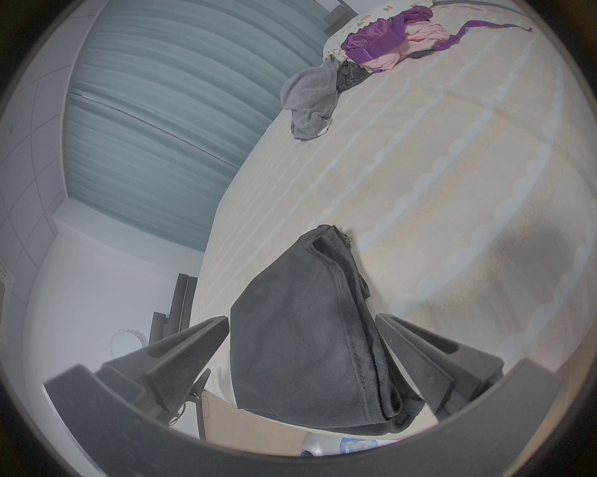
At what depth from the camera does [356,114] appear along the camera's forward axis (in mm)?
249

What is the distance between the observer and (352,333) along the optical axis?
121mm

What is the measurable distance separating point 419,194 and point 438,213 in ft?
0.090

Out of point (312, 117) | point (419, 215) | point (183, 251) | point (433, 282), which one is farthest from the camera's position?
point (183, 251)

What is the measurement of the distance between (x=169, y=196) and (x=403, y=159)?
2.243m

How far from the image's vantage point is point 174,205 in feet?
5.576

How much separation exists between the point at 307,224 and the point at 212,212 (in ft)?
6.611

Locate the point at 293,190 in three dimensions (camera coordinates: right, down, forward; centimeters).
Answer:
(-1.1, -10.0, 32.4)

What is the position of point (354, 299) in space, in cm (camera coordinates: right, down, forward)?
(5.2, 5.5, 13.9)

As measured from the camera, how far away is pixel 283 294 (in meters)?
0.197

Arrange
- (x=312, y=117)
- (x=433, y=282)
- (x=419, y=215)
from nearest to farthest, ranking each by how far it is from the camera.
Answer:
(x=433, y=282)
(x=419, y=215)
(x=312, y=117)

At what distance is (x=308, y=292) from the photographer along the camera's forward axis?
165 millimetres

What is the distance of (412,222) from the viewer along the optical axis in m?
0.129

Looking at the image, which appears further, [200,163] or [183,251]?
[183,251]

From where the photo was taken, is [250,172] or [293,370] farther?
[250,172]

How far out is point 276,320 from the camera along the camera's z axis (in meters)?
0.191

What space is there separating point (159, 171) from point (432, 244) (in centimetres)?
215.9

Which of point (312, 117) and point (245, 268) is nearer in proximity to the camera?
point (312, 117)

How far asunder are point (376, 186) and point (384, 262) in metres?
0.091

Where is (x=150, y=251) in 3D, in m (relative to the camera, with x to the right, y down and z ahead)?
(-2.138, 0.178, 1.819)

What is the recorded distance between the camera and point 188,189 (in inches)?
62.52

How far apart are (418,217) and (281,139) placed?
0.600 meters

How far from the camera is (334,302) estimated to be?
0.463 feet
